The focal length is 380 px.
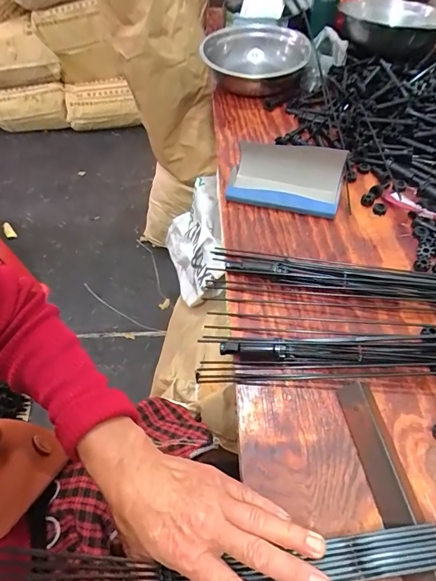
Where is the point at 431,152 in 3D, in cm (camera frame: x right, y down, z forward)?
(33.5, -21.7, 59.5)

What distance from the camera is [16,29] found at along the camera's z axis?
2.12 metres

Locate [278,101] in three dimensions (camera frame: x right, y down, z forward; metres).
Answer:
(0.129, -0.406, 0.814)

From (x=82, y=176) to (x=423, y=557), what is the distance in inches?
85.60

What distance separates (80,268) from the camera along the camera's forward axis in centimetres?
162.6

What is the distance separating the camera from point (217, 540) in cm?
29.1

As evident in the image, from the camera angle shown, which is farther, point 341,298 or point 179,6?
point 179,6

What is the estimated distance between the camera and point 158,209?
153.8 cm

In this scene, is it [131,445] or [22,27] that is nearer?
[131,445]

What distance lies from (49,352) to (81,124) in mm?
2425

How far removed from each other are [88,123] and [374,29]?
6.934 feet

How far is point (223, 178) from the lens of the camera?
0.63 m

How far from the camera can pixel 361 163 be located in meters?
0.62

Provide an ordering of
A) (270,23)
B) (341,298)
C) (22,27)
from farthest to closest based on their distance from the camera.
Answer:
1. (22,27)
2. (270,23)
3. (341,298)

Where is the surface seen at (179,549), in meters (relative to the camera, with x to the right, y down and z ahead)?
(-0.029, 0.196, 0.288)

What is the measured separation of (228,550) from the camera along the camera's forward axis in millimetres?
288

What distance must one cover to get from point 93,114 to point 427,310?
2.49 metres

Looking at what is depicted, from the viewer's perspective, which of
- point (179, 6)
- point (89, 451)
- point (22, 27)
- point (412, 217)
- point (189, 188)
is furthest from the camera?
point (22, 27)

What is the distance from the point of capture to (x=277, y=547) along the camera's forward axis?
29.3 cm

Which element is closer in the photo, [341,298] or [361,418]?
[361,418]

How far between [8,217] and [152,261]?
0.89 meters

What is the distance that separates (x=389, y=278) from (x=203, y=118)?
948 mm

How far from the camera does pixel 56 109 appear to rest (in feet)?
7.81
